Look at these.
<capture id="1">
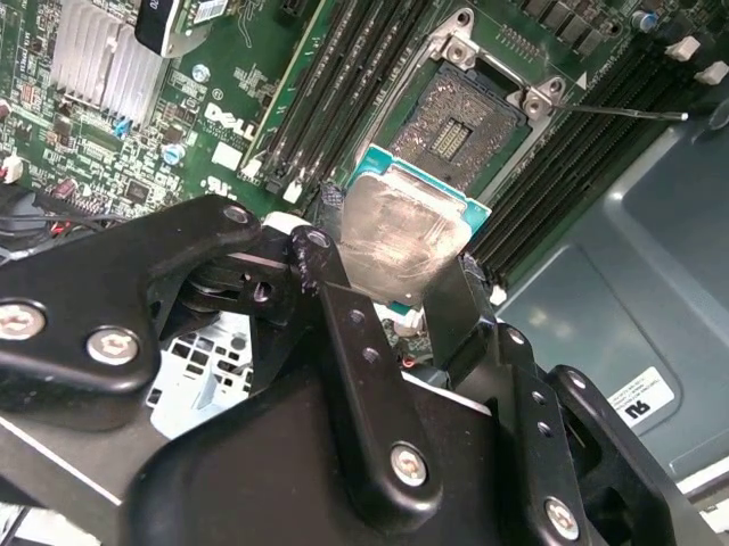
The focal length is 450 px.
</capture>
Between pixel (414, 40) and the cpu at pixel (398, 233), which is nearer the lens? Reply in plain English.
The cpu at pixel (398, 233) is nearer.

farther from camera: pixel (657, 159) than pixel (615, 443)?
Yes.

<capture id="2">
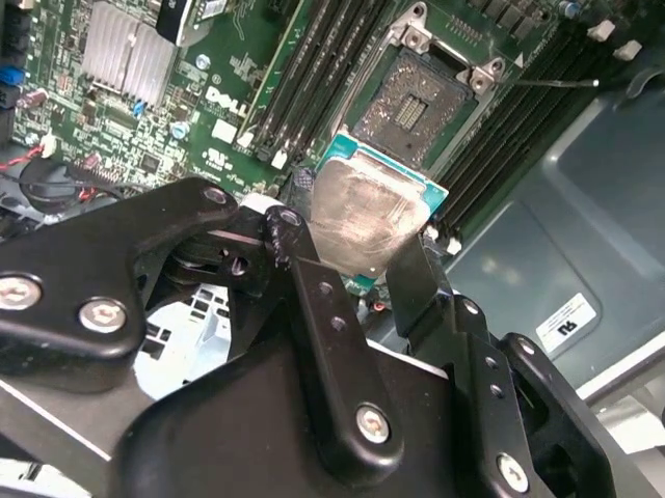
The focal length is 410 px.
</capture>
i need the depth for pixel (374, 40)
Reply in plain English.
Maybe 22.9cm.

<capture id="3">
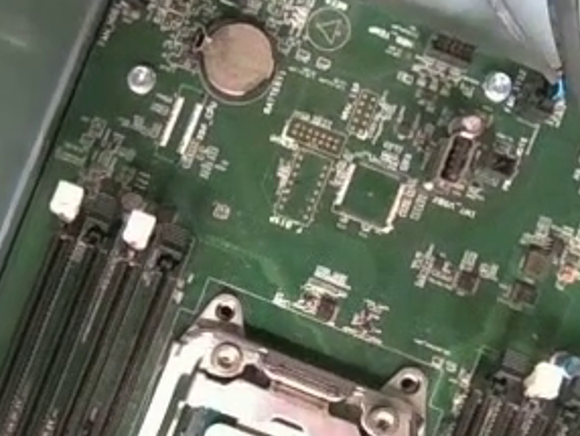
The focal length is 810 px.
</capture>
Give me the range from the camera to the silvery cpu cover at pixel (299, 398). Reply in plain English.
21.8cm.

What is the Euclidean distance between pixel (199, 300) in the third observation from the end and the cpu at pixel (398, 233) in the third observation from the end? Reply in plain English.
Around 6.7cm.

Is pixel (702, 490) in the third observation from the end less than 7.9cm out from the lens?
No.

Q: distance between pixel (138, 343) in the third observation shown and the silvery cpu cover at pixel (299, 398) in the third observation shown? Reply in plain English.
Roughly 4.6cm.

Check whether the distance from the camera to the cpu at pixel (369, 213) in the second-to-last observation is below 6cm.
No.

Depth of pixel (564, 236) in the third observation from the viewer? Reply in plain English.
Around 23.4cm.

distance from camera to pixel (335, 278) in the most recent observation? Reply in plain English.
Depth: 22.8cm.

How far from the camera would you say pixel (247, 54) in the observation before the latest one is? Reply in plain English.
23.5cm or so.

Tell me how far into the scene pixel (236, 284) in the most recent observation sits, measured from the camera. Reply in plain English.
About 22.6cm.

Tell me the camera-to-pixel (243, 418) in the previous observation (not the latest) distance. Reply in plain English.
It's about 6.0cm away.

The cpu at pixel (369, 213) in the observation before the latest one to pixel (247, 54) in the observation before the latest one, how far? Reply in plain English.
14.8cm

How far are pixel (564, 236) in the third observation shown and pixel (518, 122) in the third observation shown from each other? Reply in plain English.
Straight line: 3.5cm.

